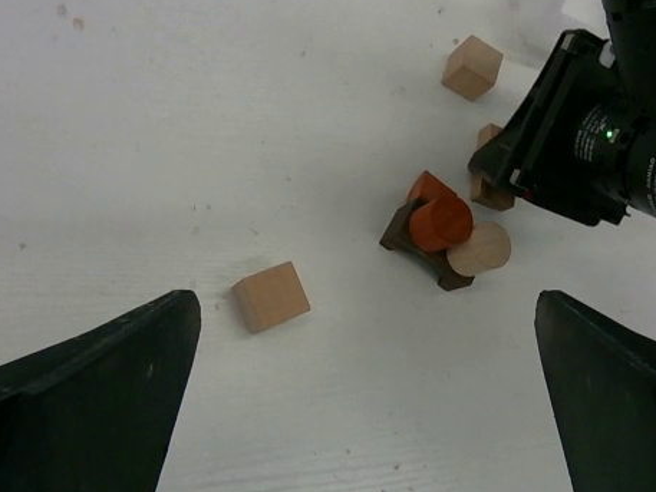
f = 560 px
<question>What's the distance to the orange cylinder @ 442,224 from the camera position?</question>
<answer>33.3 centimeters, roughly.</answer>
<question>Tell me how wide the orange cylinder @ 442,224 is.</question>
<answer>roughly 4.0 centimeters</answer>
